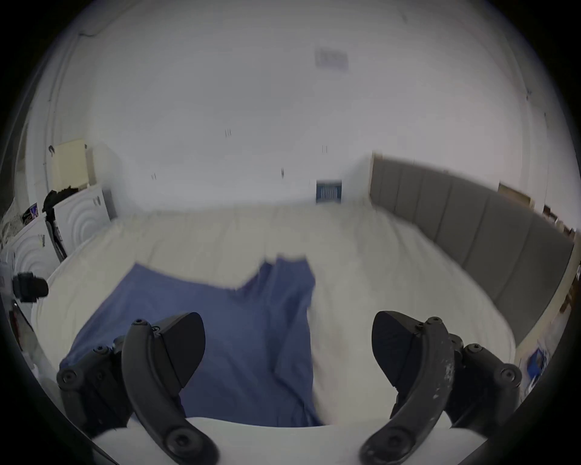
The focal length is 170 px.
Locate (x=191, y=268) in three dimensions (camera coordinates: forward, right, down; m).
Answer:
(0.478, -0.315, 0.111)

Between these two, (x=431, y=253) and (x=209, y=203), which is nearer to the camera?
(x=431, y=253)

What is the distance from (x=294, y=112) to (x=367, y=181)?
68.4cm

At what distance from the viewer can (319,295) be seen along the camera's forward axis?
1.300 ft

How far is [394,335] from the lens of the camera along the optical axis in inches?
2.62

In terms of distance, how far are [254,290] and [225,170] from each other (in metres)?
0.91

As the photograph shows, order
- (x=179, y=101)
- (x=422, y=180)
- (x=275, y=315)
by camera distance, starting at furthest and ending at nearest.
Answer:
(x=179, y=101)
(x=422, y=180)
(x=275, y=315)

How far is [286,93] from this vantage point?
2.746ft

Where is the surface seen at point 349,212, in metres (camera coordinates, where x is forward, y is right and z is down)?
(0.878, 0.312, -0.111)

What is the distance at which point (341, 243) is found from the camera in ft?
1.96

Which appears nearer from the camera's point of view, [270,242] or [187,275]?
[187,275]

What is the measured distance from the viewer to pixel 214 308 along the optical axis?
35.0cm

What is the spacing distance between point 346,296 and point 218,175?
3.437ft

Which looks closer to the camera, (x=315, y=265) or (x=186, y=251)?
(x=315, y=265)

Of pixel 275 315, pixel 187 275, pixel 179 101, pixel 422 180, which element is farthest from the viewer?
pixel 179 101

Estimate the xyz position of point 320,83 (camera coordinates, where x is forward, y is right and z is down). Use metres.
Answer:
(0.806, 0.185, -0.948)

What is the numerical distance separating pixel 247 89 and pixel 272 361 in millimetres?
1274

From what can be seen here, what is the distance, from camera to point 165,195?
1057 millimetres

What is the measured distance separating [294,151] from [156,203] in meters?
1.12

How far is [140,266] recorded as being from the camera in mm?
452

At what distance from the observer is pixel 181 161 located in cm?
96.9

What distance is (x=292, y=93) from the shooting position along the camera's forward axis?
840mm

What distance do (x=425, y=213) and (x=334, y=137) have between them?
0.74 m
